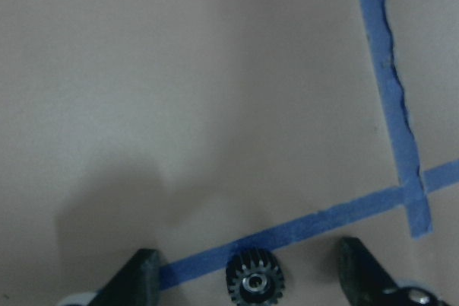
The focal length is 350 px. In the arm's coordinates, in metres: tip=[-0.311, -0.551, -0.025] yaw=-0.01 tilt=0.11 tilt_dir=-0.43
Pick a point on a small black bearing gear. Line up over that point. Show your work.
Small black bearing gear: pixel (254, 272)
Where the gripper would land: (245, 251)
Gap right in the picture ≈ -0.001 m
Gap up in the picture ≈ 0.007 m, ignoring height (the point only appears below the landing spot because of the viewpoint)
Picture right, in the arm's axes = (cos(yaw), sin(yaw)) = (cos(-0.01), sin(-0.01)) = (1.000, -0.010)
Picture up, in the arm's axes = (-sin(yaw), cos(yaw)) = (0.010, 1.000)
Move = gap right × picture right + gap up × picture up = -0.001 × (1.000, -0.010) + 0.007 × (0.010, 1.000) = (-0.001, 0.007) m
Target = tip + move = (-0.311, -0.551) + (-0.001, 0.007) = (-0.312, -0.544) m
Length of the move = √((-0.001)² + 0.007²) = 0.007 m
Lined up to begin with (within 0.02 m)? 0.007 < 0.02, so yes
